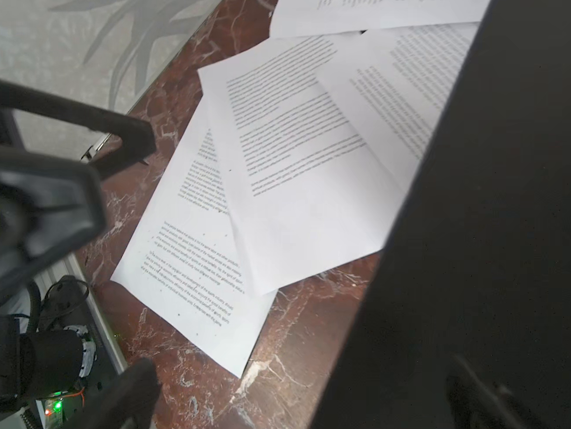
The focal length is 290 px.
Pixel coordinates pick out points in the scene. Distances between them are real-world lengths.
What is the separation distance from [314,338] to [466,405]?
0.667 ft

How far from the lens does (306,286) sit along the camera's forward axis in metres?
0.29

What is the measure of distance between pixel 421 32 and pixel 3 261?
37.2 cm

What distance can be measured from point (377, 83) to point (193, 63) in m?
0.28

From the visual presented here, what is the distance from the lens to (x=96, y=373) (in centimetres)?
35.8

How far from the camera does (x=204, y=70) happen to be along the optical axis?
0.41 metres

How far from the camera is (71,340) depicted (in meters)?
0.35

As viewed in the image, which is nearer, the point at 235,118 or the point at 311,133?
the point at 311,133

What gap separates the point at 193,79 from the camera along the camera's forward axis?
42.5 cm

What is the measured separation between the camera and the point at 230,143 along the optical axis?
36.9 centimetres

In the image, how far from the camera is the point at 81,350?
0.35 metres

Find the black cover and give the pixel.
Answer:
(549, 210)

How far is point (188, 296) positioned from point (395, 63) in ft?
1.09

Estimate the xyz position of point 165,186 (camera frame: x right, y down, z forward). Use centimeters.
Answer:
(-15.6, -3.5, 39.6)

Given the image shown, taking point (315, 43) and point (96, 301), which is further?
point (96, 301)

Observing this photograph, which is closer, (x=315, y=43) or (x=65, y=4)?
(x=315, y=43)

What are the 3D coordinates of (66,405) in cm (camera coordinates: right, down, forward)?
(-25.1, 20.5, 36.2)

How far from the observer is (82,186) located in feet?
0.21
